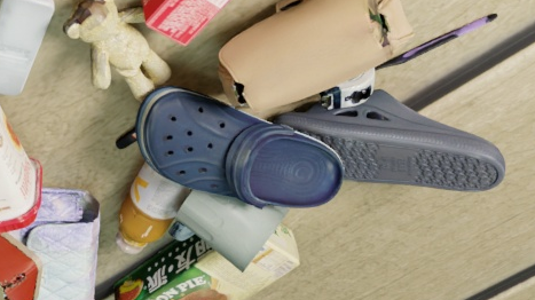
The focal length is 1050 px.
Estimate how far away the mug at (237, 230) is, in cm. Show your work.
Endpoints: (190, 191), (262, 249)
Real size ≈ 10.9 cm
Size in pixels = √((262 − 190)² + (249 − 191)²) = 92 px
Distance from the camera = focal length × real size / size in pixels = 1050 × 10.9 / 92 = 124.4 cm
